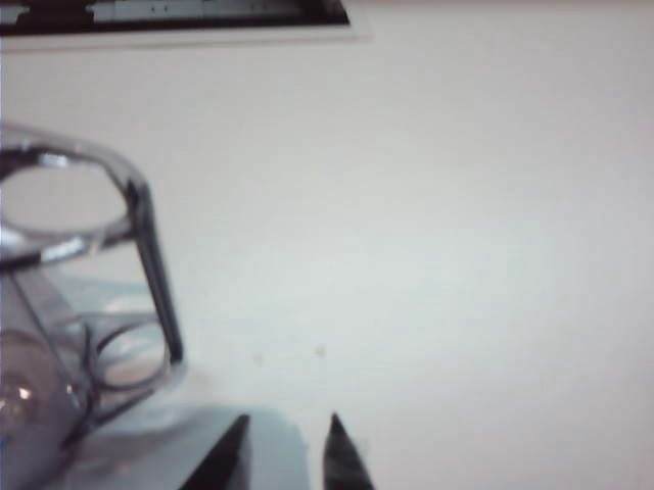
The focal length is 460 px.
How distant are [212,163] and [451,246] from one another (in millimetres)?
116

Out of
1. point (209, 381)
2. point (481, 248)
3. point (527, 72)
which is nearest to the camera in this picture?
point (209, 381)

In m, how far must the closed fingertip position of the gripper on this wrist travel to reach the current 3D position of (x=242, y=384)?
0.068

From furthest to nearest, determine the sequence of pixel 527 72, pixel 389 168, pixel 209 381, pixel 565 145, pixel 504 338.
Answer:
1. pixel 527 72
2. pixel 565 145
3. pixel 389 168
4. pixel 504 338
5. pixel 209 381

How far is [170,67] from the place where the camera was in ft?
0.834

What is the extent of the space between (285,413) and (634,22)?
374mm

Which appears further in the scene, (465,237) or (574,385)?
(465,237)

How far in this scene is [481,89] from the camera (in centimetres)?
27.2

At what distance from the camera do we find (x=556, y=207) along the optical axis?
0.222 meters

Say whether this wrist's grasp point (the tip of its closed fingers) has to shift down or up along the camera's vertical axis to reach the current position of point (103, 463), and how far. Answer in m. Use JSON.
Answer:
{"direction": "down", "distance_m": 0.028}

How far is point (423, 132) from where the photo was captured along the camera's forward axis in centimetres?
24.5

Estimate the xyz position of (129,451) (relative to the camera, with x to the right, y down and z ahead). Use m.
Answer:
(-0.063, 0.063, 0.143)

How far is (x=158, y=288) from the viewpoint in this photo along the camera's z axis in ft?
0.579

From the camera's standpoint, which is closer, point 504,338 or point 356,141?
point 504,338

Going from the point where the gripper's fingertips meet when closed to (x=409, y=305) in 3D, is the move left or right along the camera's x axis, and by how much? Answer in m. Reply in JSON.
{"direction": "right", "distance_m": 0.038}

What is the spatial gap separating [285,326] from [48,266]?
0.093m

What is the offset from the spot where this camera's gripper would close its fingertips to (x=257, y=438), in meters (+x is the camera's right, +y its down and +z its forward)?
(-0.016, 0.024, 0.054)

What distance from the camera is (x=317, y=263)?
0.623ft

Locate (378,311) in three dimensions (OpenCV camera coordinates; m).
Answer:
(0.017, 0.026, 0.180)

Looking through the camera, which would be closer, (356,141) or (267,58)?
(356,141)

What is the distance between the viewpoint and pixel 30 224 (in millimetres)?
187

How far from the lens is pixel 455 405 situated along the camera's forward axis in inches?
6.36

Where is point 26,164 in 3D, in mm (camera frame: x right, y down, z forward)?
(-136, -36, 205)

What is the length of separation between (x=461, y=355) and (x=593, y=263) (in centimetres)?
8.0

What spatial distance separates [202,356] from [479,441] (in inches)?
3.88

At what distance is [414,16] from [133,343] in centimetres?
27.0

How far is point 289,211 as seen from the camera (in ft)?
0.670
